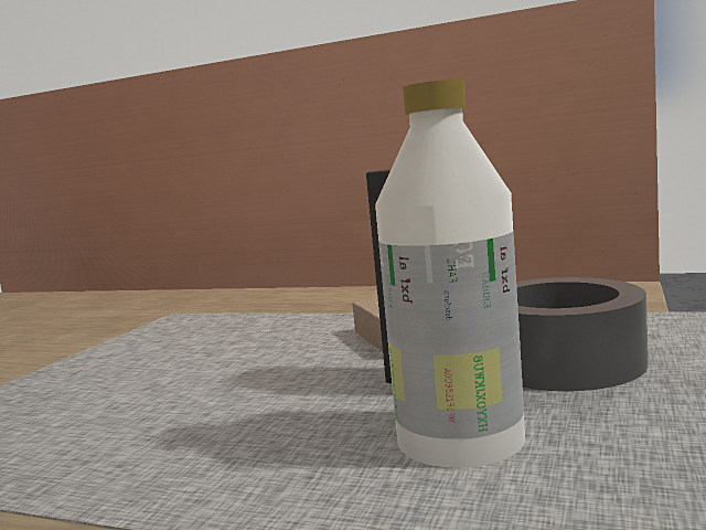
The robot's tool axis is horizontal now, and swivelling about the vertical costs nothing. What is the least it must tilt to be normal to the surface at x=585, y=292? 0°
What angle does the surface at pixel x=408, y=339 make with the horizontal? 90°
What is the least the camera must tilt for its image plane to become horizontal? 80°
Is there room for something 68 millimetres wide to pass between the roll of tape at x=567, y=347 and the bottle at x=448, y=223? no
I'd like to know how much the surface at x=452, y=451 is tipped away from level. 90°
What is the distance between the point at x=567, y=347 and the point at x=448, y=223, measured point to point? 146 millimetres
